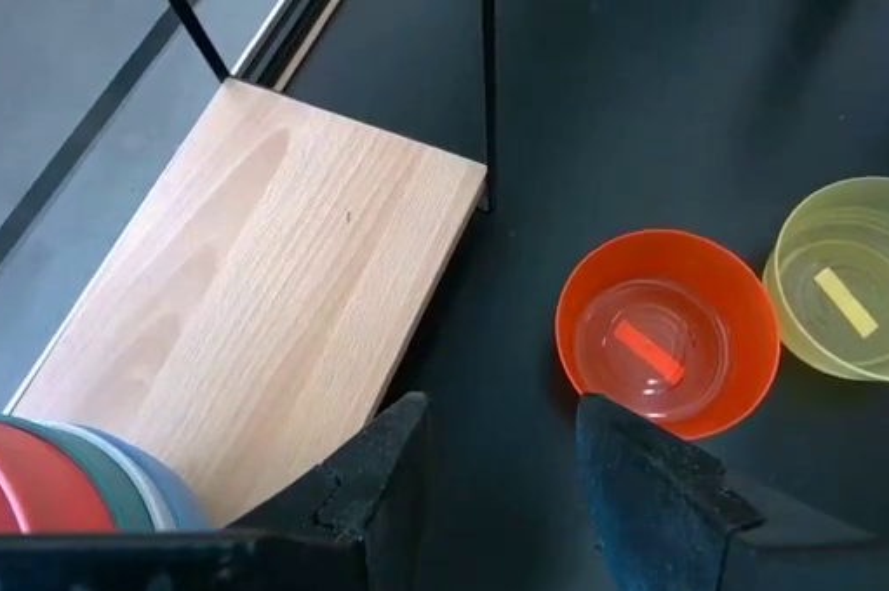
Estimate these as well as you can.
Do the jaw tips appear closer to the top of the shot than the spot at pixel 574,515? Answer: Yes
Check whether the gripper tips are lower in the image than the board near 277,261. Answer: Yes
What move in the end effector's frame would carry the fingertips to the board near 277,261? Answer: Left: 0.117 m, down: 0.028 m, forward: 0.233 m
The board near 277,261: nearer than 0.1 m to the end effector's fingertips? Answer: No
